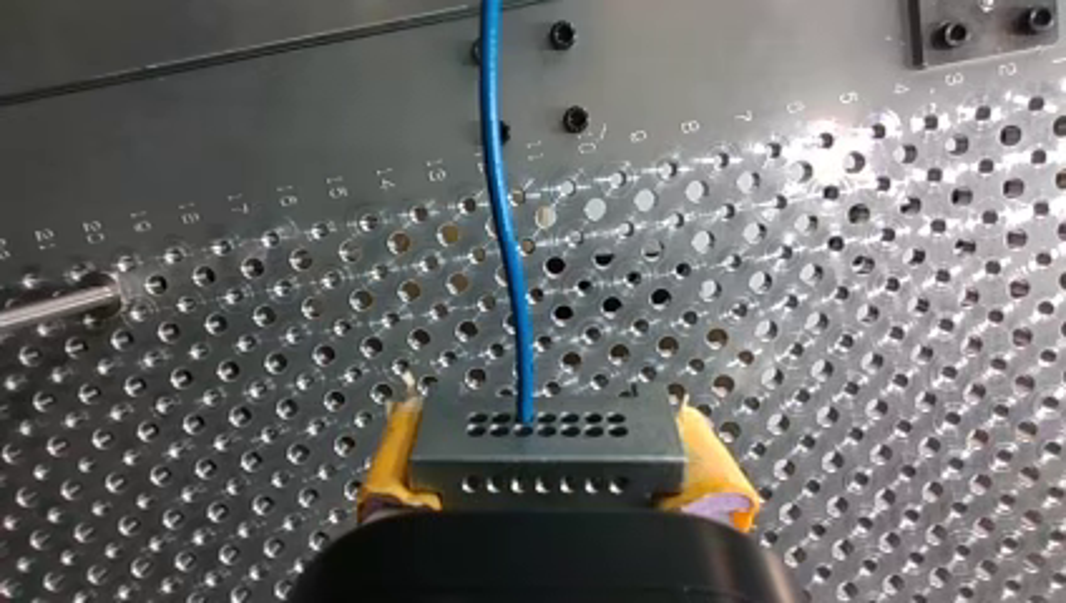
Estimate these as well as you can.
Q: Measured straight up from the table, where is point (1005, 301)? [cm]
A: Its height is 0.0 cm.
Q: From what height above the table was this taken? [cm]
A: It's 30.2 cm up.
